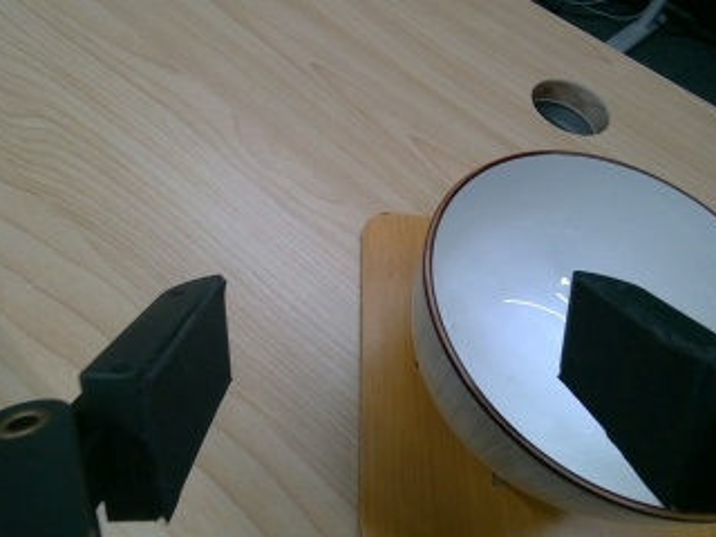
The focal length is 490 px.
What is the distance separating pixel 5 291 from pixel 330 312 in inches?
4.86

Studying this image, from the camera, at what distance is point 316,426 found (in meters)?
0.175

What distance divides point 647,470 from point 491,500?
10.6 centimetres

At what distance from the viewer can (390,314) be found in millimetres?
202

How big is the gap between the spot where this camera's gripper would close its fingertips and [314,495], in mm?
89

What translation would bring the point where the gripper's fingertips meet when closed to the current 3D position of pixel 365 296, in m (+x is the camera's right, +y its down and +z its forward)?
(-0.005, 0.005, 0.093)

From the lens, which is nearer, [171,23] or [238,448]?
[238,448]

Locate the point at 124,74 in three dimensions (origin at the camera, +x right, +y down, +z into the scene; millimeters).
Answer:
(-122, -101, 253)

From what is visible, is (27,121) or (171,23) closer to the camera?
(27,121)

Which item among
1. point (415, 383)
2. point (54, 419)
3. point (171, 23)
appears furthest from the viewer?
point (171, 23)

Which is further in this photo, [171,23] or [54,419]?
[171,23]

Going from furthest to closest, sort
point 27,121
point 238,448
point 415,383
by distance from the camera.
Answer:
1. point 27,121
2. point 415,383
3. point 238,448

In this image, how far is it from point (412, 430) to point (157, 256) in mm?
123

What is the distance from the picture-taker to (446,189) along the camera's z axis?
0.810ft

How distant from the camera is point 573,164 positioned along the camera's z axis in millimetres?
172

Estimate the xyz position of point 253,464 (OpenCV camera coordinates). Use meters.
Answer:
(-0.035, 0.067, 0.165)

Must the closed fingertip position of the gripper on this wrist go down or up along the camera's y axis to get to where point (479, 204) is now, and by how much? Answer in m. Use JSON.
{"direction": "up", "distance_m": 0.029}

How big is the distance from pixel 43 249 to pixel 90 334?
0.146ft

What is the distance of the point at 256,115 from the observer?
25.2 centimetres

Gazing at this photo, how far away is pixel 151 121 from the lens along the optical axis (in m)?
0.239

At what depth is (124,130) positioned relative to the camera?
233 millimetres

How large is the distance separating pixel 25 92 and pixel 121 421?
9.46 inches

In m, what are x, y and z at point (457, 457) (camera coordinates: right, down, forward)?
(0.036, 0.068, 0.175)

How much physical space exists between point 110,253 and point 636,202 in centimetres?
20.4

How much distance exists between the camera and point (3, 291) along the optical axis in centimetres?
18.2

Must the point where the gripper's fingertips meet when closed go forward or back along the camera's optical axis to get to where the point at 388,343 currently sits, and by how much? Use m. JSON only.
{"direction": "forward", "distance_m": 0.083}

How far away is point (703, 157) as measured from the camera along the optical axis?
0.982ft
